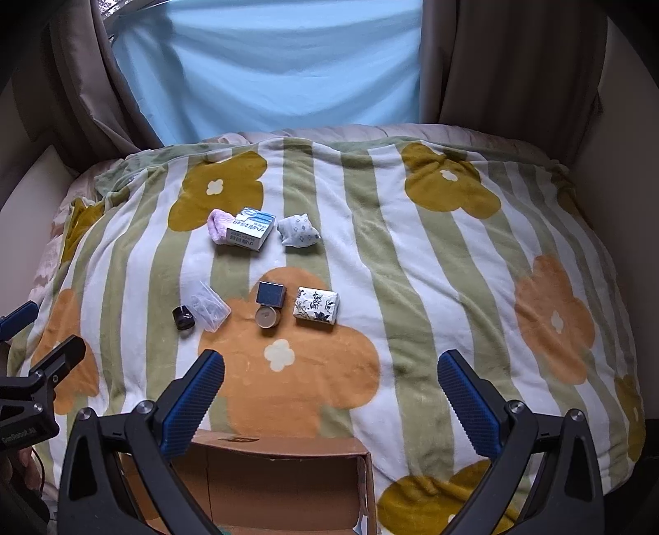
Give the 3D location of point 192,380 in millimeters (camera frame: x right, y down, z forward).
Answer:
(-55, 39, 85)

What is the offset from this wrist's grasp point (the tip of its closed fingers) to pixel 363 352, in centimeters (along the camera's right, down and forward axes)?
(4.7, 6.4, 21.8)

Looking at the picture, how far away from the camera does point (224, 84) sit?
0.641m

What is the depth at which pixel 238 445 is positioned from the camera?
225 millimetres

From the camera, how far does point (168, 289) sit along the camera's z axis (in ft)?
1.312

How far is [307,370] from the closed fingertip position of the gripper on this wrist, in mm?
229

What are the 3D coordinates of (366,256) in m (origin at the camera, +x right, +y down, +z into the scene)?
(0.065, -0.045, 0.449)

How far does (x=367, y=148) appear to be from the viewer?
0.587m

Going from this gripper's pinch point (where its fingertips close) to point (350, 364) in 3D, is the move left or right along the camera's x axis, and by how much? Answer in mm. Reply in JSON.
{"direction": "right", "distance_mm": 28}

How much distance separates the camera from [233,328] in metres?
0.384

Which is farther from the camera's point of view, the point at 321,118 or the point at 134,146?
the point at 321,118

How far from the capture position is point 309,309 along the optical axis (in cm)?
37.1

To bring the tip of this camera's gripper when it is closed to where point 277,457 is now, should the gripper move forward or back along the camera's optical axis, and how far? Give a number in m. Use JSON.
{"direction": "forward", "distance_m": 0.078}

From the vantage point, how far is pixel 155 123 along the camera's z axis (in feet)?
2.232

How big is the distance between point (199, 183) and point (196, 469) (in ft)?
1.973

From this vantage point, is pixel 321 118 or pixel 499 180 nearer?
pixel 499 180

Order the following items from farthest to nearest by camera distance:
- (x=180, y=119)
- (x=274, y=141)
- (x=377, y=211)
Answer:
(x=180, y=119) > (x=274, y=141) > (x=377, y=211)

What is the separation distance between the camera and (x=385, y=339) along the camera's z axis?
0.354 metres

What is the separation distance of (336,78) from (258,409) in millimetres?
974

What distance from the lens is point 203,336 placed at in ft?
1.243

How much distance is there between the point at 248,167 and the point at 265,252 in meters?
0.260

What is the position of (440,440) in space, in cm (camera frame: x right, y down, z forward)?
(14.7, 21.2, 26.6)

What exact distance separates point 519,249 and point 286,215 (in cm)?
48.9

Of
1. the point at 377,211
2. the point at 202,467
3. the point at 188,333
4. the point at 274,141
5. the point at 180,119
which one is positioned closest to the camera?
the point at 202,467

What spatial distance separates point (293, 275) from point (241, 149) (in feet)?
1.353

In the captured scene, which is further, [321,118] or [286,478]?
[321,118]

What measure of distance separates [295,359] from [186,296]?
9.11 inches
